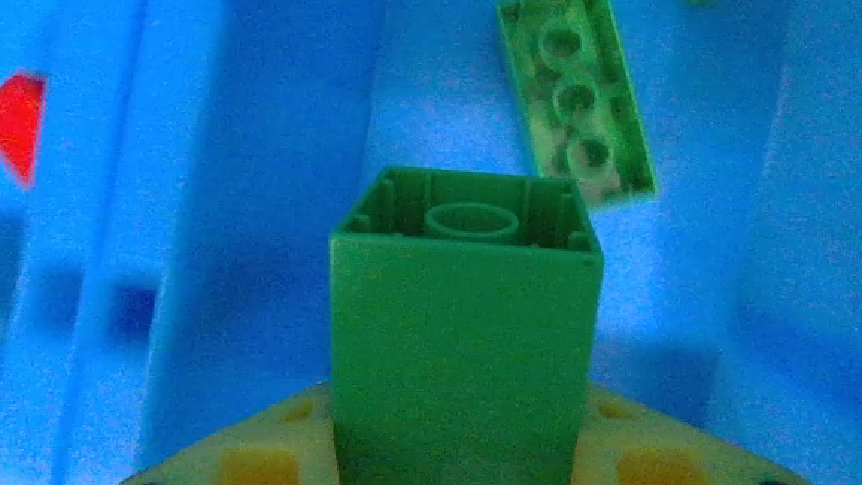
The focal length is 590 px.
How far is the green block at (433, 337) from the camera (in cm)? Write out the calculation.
True size ≈ 3.0 cm
Edge pixels: (333, 330), (589, 350)
Apparent size = √((589 − 333)² + (350 − 330)²) = 257 px
Distance = focal length × true size ÷ apparent size = 590 × 3.0 ÷ 257 = 6.9 cm
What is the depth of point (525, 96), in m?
0.174
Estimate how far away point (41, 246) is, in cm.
8.1
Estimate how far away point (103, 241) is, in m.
0.080
